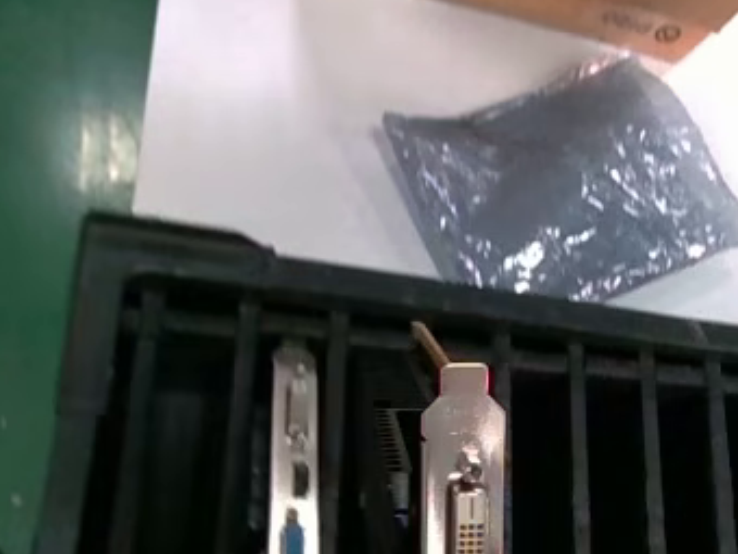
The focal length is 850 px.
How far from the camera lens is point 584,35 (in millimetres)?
648

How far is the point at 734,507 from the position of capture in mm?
444

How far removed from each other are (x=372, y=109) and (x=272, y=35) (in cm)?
8.3

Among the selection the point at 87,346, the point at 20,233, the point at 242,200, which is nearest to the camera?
the point at 87,346

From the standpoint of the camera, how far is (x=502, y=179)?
56.3 centimetres

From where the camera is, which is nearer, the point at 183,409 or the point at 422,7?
the point at 183,409

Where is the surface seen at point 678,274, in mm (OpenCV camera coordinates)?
(223, -2, 601)

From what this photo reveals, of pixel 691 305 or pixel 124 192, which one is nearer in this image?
pixel 691 305

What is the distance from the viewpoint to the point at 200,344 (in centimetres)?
37.1

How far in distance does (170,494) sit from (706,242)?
0.398 m

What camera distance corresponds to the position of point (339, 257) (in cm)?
54.7

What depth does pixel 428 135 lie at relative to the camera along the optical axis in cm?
56.0

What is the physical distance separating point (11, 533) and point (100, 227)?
87.6 centimetres

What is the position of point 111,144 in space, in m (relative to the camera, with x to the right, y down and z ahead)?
(-0.371, -0.192, 1.251)

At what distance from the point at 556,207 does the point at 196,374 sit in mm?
281

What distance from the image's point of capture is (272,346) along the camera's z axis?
1.217 ft

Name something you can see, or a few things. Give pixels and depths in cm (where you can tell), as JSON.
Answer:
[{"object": "black container", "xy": [146, 409], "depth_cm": 34.1}, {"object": "graphics card", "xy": [461, 485]}]

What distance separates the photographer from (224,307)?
0.370 metres
